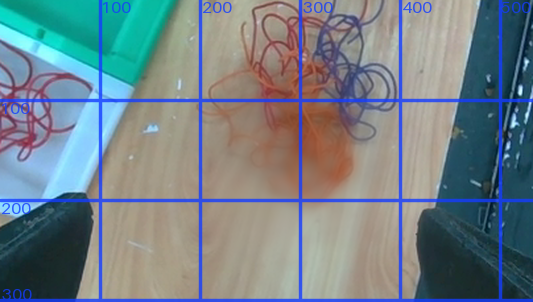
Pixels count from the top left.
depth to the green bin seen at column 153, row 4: 422 millimeters
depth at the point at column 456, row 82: 421 millimeters
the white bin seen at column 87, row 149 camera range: 422 millimeters
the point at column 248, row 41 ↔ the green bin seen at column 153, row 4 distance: 78 millimeters
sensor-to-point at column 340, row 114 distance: 416 millimeters
